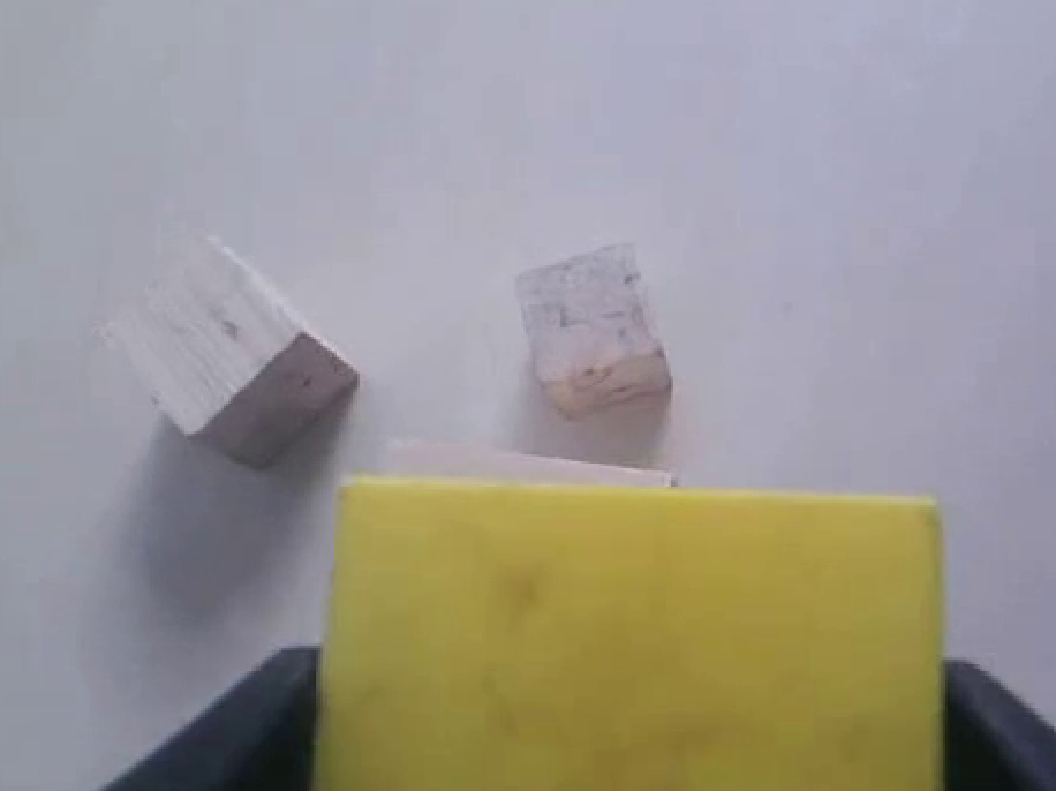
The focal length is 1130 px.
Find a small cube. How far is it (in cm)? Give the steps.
Pixel: (586, 312)
Edge pixels: (569, 261), (612, 402)
Apparent span = sqrt((612 - 569)^2 + (402 - 261)^2) = 147 px
Real span ≈ 4.9 cm
Distance from the camera = focal length * real span / apparent span = 1130 * 4.9 / 147 = 37.7 cm
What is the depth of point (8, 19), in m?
0.463
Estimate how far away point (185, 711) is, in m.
0.382
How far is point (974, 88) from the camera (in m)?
0.396
